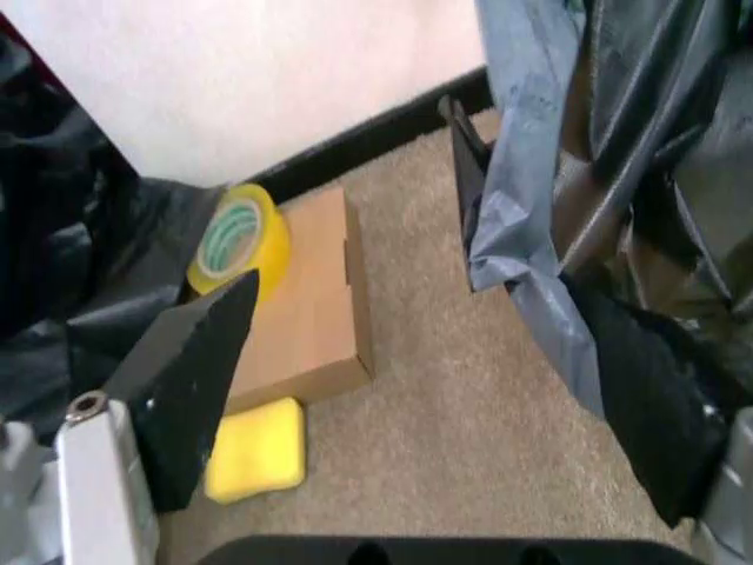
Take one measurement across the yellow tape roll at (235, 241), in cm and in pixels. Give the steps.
Real size ≈ 10.4 cm
Endpoints: (207, 229), (286, 265)
Apparent size = √((286 − 207)² + (265 − 229)²) = 87 px
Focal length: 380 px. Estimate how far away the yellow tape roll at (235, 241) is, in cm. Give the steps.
Depth = focal length × real size ÷ apparent size = 380 × 10.4 ÷ 87 = 45.4 cm
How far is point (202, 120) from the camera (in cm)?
51.7
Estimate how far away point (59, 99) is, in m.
0.492
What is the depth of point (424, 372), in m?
0.402
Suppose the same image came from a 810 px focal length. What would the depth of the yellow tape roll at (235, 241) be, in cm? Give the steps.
Depth = focal length × real size ÷ apparent size = 810 × 10.4 ÷ 87 = 96.8 cm
